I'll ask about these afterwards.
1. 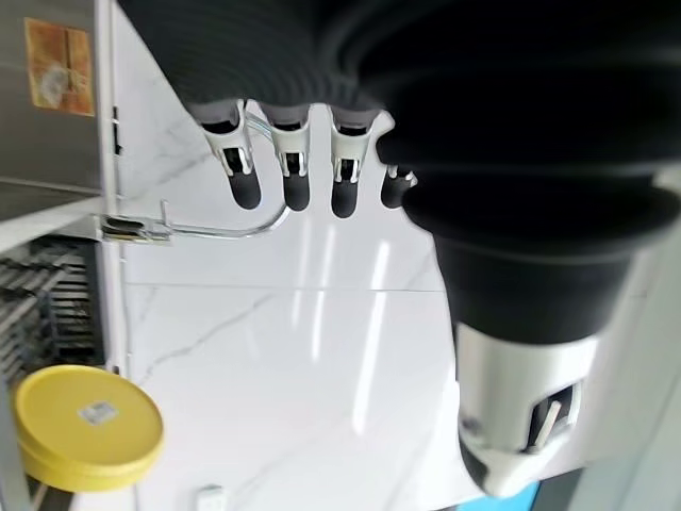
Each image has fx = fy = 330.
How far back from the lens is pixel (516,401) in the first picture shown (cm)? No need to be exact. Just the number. 6
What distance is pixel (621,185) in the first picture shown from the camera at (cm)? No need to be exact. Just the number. 5
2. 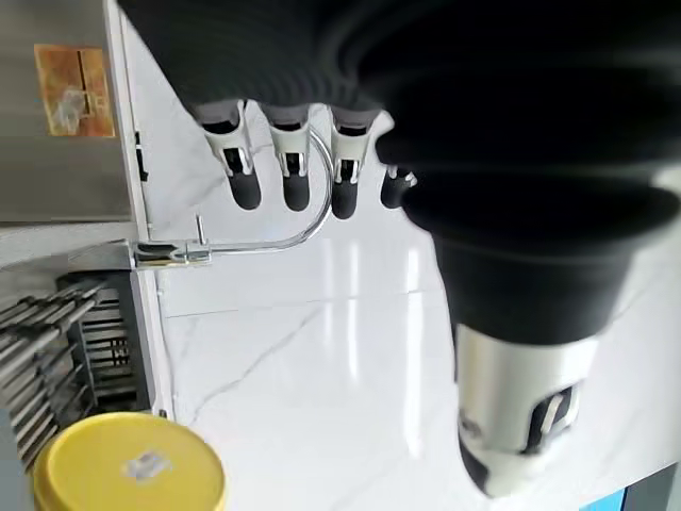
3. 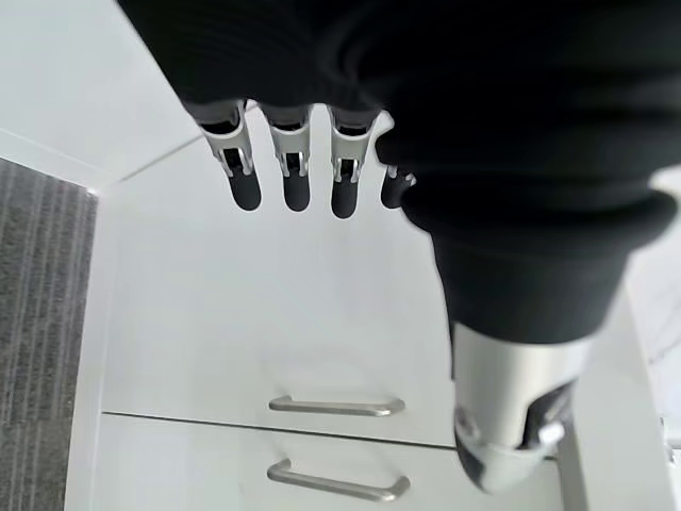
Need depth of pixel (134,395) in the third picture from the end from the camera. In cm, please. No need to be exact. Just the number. 48
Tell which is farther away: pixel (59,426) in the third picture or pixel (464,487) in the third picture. pixel (59,426) in the third picture
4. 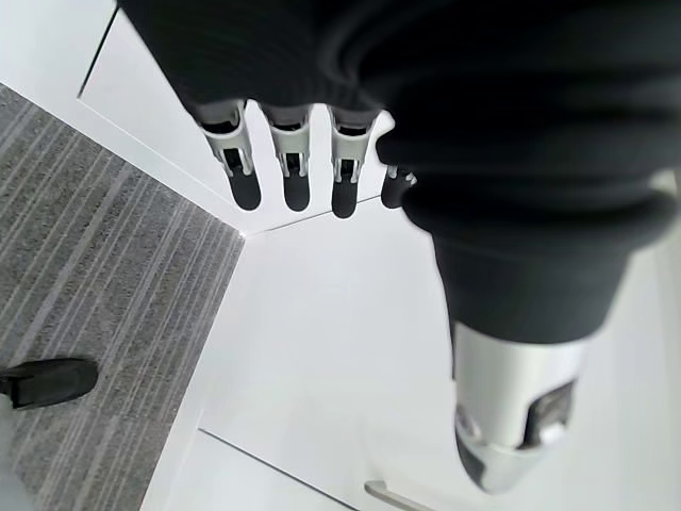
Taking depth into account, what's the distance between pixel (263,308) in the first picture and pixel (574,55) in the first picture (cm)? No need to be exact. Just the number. 80
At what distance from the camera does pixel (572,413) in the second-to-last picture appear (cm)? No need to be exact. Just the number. 19
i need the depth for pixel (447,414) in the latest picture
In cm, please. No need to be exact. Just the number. 32
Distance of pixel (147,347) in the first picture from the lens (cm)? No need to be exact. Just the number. 72
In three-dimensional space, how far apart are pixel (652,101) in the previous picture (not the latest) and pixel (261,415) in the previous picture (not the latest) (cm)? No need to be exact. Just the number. 40
